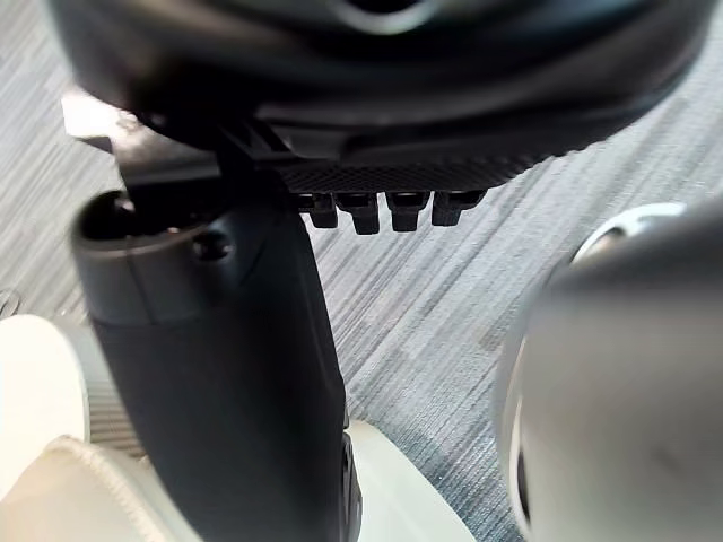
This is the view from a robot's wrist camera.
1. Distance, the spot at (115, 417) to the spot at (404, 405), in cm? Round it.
49 cm
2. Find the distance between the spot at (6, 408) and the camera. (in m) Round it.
0.53 m
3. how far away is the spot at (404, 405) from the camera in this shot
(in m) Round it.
0.58 m
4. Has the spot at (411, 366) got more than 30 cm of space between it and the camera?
Yes
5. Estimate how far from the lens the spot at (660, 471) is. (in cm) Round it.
9 cm
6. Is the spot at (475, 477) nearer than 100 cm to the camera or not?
Yes
